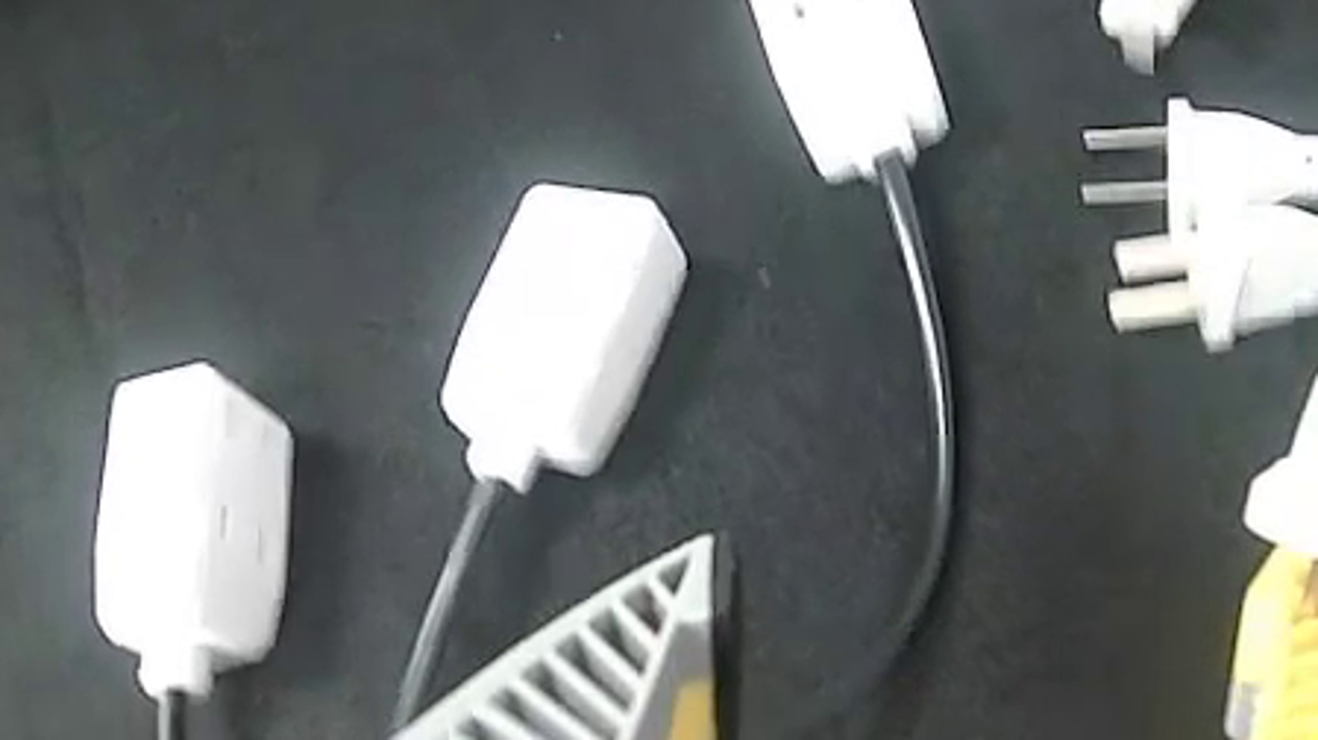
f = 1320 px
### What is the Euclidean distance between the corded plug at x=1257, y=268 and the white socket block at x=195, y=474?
20.8 centimetres.

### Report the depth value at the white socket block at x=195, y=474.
26.5 centimetres.

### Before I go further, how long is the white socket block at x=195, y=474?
6.6 centimetres.

